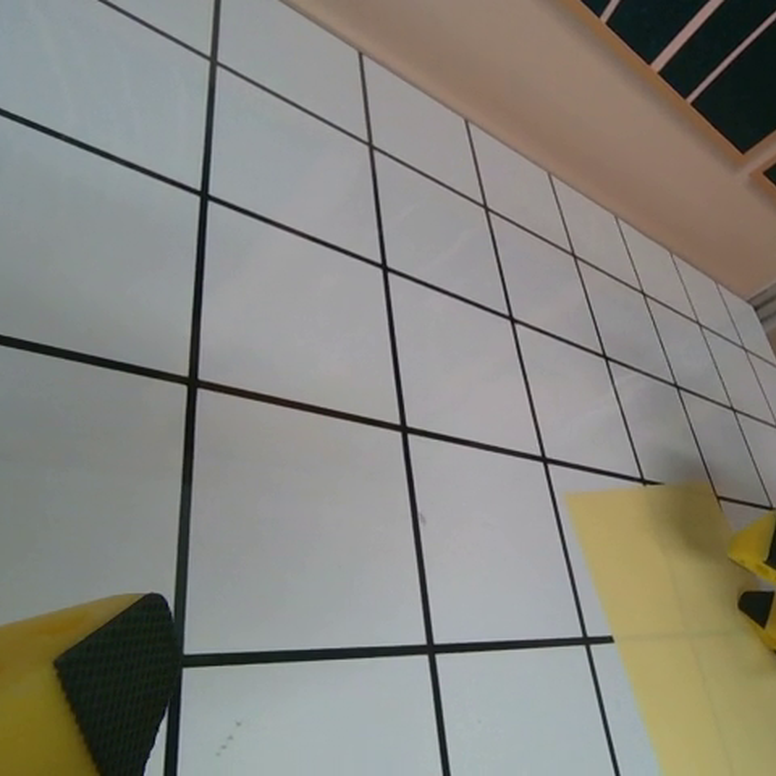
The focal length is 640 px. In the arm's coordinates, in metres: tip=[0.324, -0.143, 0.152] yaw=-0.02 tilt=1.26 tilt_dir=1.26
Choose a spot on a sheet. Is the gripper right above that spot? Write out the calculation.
Sheet: at (673, 607)
Going straight down, the gripper lands at: (140, 760)
Error right in the image ≈ 0.278 m
Error up in the image ≈ 0.113 m
Image right, in the arm's axes = (cos(yaw), sin(yaw)) = (cos(-0.02), sin(-0.02)) = (1.000, -0.020)
Image up, in the arm's axes = (-sin(yaw), cos(yaw)) = (0.020, 1.000)
Move = error right · image right + error up · image up = 0.278 · (1.000, -0.020) + 0.113 · (0.020, 1.000) = (0.280, 0.107) m
Goal = tip + move = (0.324, -0.143) + (0.280, 0.107) = (0.604, -0.036) m
Distance to move = √(0.280² + 0.107²) = 0.300 m
Lined up (within 0.02 m)? 0.300 ≥ 0.02, so no
